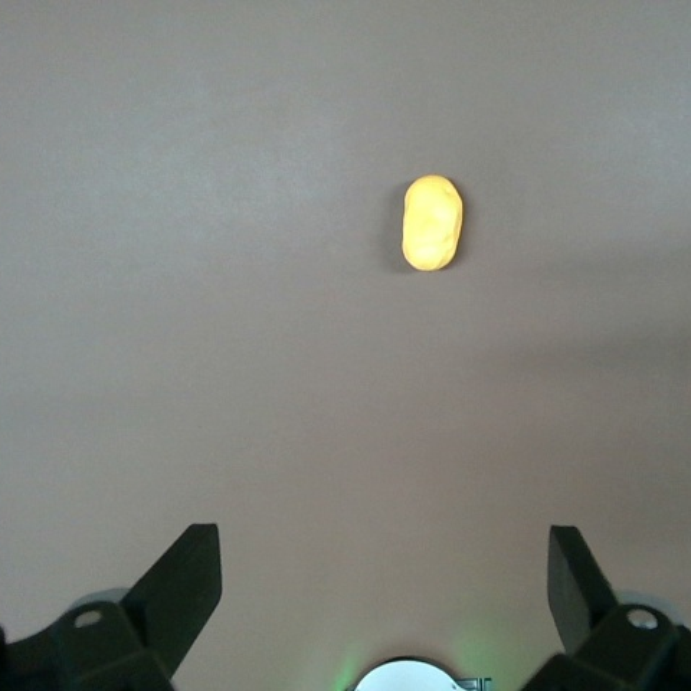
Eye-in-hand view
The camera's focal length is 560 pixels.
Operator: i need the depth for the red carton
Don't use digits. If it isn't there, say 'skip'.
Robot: skip
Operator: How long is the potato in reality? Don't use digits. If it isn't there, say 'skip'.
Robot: nine centimetres
